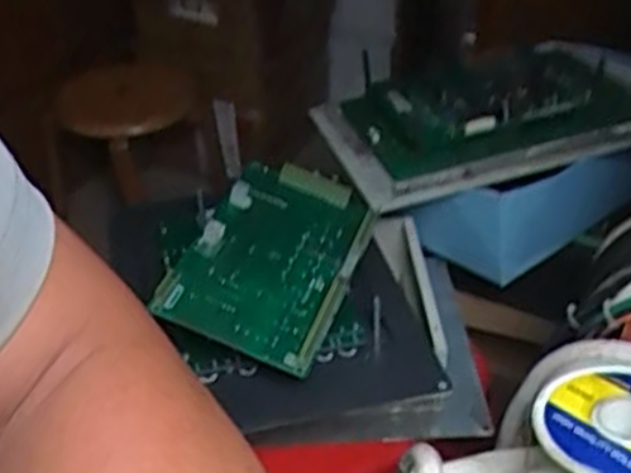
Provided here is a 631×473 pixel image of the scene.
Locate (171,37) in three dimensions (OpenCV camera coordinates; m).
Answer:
(-0.246, -0.339, 1.491)

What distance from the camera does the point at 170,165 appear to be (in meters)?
1.698

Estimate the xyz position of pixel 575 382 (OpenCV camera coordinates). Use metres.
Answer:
(0.100, 0.056, 0.343)

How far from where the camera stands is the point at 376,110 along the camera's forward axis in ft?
2.770

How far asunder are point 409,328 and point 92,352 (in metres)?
0.439

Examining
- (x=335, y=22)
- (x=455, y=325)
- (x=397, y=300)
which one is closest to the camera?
(x=397, y=300)

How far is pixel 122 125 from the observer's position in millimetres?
1495

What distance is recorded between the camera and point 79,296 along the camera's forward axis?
10.29 inches

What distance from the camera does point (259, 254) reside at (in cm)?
66.0

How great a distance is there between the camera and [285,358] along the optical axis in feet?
1.929

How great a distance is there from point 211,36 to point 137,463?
51.35 inches

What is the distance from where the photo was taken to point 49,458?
0.236 m

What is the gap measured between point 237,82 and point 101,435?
134.4cm

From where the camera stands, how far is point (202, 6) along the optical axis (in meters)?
1.454

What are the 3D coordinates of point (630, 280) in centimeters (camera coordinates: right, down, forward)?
(18.2, 2.5, 51.4)

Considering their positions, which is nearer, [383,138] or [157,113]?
[383,138]

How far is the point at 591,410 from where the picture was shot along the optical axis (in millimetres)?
331

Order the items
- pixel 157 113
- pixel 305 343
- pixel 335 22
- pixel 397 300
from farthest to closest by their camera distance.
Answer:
pixel 335 22 → pixel 157 113 → pixel 397 300 → pixel 305 343

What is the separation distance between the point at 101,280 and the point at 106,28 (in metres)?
1.326

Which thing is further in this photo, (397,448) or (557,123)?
(557,123)

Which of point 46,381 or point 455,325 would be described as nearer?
point 46,381

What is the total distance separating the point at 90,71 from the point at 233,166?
0.301 meters

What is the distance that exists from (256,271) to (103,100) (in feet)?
3.102
